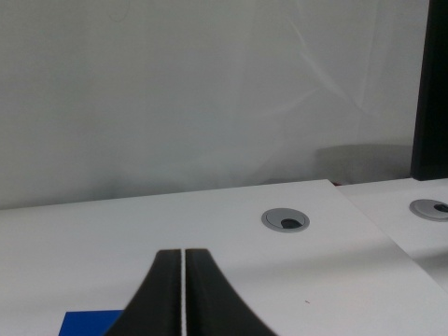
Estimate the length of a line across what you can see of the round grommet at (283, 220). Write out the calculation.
Actual size ≈ 5.7 cm
Opposite edges: (262, 220), (309, 220)
Apparent size = 309 - 262 = 47 px
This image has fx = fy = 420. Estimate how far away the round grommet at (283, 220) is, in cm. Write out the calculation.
Depth = focal length · actual size / apparent size = 420 · 5.7 / 47 = 50.9 cm
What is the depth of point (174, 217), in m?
0.54
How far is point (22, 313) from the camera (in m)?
0.39
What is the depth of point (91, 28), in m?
0.52
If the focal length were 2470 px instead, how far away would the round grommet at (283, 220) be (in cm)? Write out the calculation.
Depth = focal length · actual size / apparent size = 2470 · 5.7 / 47 = 299.6 cm
